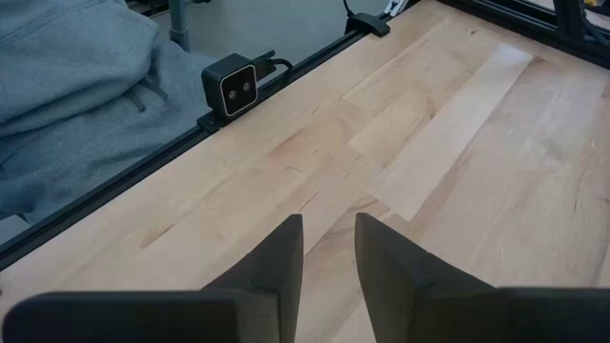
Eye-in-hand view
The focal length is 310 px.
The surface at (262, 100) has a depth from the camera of 34 centimetres.
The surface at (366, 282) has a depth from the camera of 9 centimetres.
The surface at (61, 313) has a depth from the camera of 4 centimetres.
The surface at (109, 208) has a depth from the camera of 25 centimetres.
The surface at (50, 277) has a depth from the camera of 22 centimetres.
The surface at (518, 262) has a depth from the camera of 25 centimetres.
